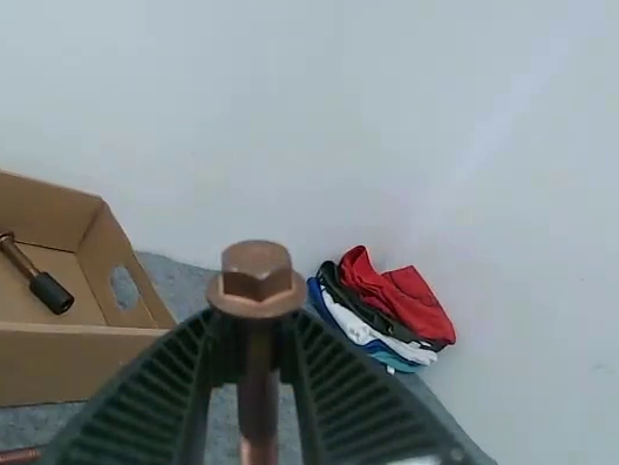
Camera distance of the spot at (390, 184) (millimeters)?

about 754 mm

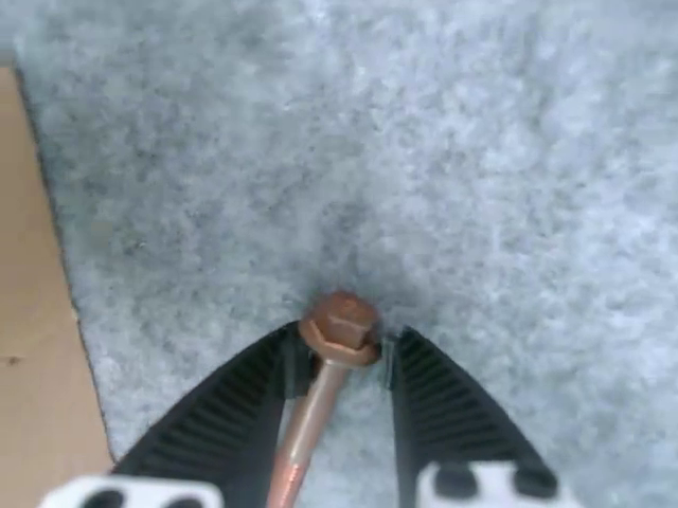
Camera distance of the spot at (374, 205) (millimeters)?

about 112 mm

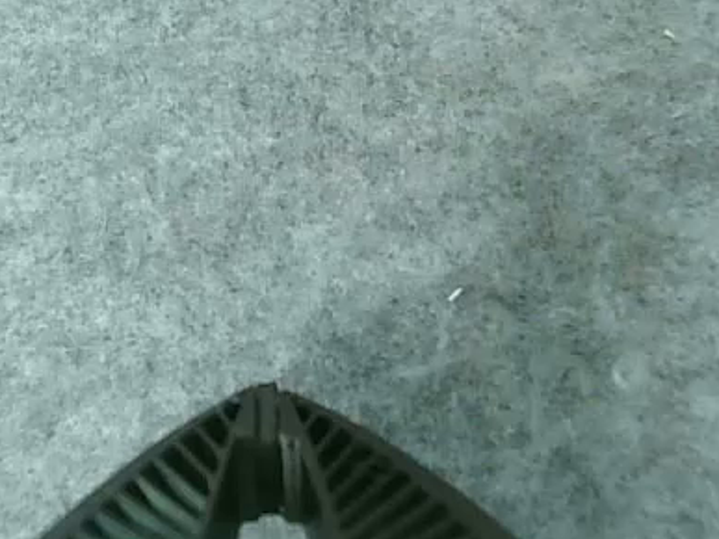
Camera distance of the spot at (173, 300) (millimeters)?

about 180 mm

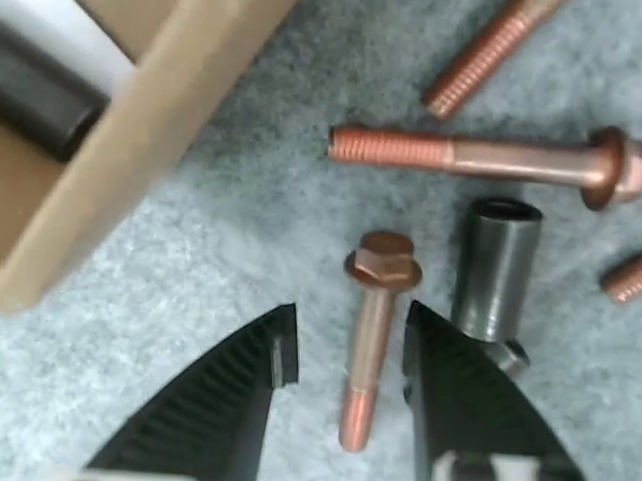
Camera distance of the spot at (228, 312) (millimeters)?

about 149 mm

